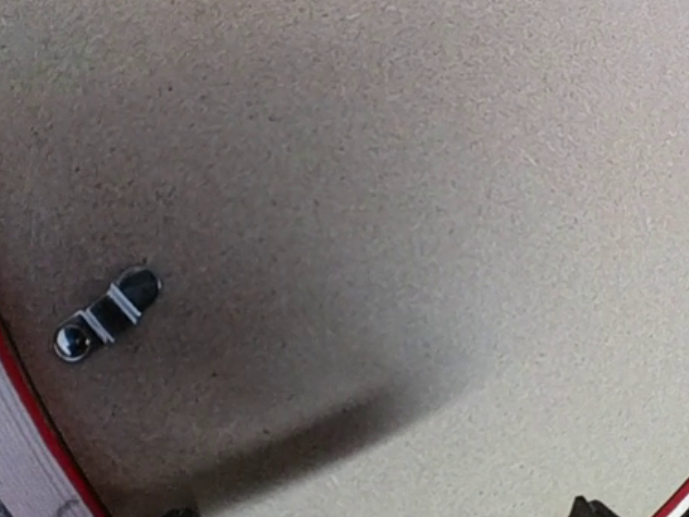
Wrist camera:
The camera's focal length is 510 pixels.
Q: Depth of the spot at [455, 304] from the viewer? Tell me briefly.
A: 116 millimetres.
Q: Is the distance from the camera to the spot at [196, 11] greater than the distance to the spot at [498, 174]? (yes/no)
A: No.
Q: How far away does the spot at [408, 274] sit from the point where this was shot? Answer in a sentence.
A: The camera is 109 millimetres from the spot at [408, 274].
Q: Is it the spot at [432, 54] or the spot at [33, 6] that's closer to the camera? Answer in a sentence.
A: The nearer one is the spot at [33, 6].
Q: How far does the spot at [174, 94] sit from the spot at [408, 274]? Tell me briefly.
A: Looks like 60 millimetres.
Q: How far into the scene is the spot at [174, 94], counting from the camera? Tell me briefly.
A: About 83 millimetres from the camera.
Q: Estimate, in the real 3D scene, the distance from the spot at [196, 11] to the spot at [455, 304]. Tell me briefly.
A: Estimated: 83 millimetres.
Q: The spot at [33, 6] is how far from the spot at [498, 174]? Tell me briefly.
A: Roughly 103 millimetres in a straight line.
